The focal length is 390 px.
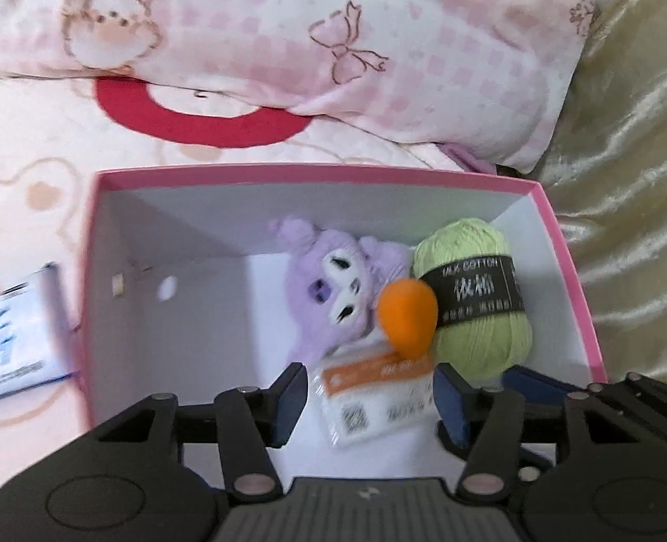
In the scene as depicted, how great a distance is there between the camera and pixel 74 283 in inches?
9.28

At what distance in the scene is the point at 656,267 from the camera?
421 millimetres

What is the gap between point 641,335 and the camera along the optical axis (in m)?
0.44

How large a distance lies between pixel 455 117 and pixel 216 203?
23.9 centimetres

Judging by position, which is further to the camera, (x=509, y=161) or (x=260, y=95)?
(x=509, y=161)

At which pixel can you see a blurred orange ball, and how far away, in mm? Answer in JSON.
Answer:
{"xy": [409, 319], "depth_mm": 241}

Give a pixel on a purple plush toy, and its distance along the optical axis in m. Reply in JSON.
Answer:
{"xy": [325, 293], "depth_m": 0.246}

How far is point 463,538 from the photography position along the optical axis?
0.150 ft

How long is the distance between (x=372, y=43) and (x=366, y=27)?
15mm

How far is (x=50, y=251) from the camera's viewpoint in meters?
0.23

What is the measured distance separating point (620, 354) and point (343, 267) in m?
0.50

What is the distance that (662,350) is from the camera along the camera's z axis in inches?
15.92

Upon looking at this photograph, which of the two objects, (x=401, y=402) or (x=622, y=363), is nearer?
(x=401, y=402)

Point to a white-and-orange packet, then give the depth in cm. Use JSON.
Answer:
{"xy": [378, 397], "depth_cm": 23.4}

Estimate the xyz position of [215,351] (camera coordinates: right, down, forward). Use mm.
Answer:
(-80, 53, 251)

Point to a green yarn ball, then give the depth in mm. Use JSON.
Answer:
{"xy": [477, 293], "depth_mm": 242}

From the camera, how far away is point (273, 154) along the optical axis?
1.049ft

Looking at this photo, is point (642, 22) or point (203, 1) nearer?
point (203, 1)

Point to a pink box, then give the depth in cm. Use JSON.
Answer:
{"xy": [93, 272], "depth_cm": 15.6}

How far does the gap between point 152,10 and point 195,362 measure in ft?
0.93

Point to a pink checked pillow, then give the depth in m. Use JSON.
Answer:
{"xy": [310, 37], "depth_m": 0.277}

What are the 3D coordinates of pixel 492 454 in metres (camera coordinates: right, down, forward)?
(0.030, 0.036, 0.065)

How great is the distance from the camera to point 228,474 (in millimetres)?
61
